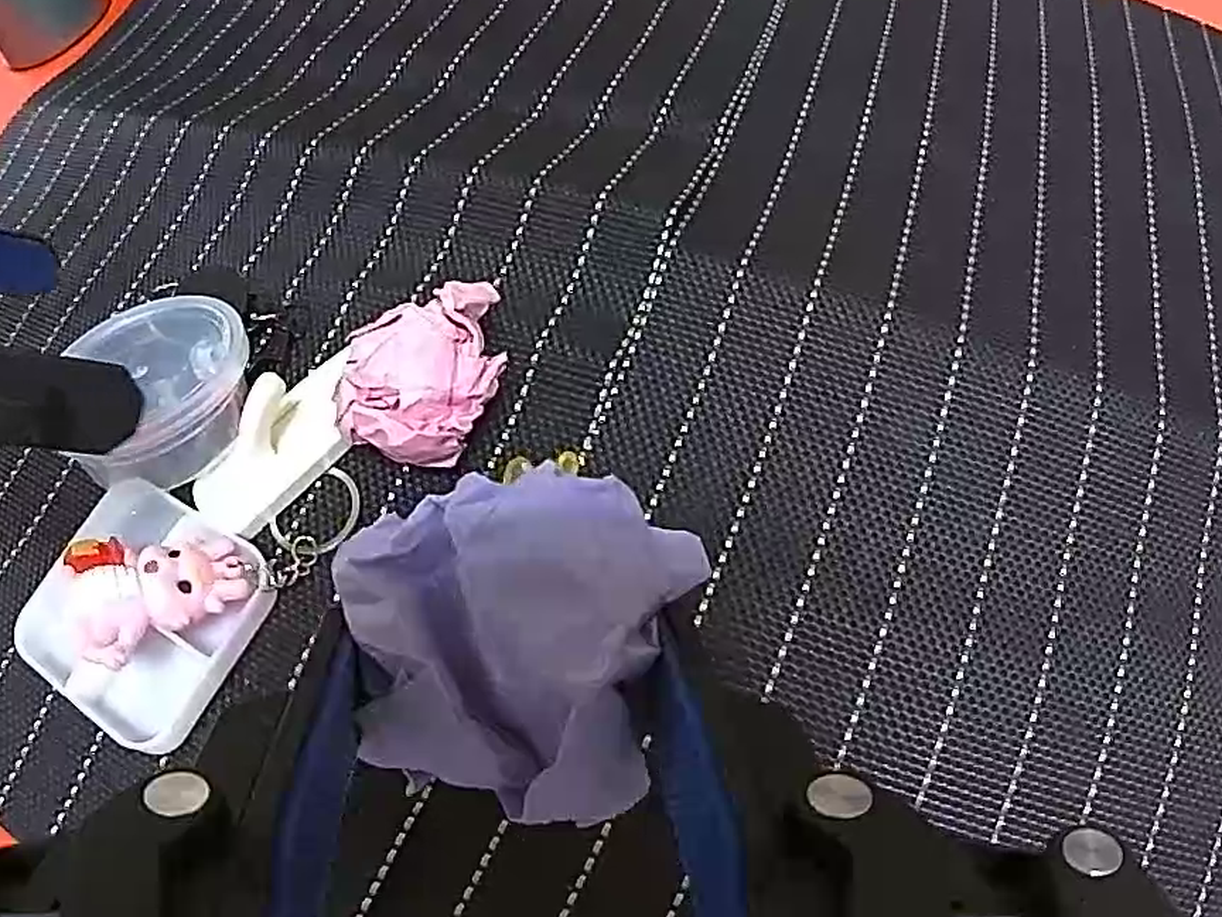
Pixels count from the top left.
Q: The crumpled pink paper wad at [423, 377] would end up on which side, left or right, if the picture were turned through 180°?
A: right
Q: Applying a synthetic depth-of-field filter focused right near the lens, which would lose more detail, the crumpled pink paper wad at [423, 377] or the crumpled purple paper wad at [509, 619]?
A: the crumpled pink paper wad
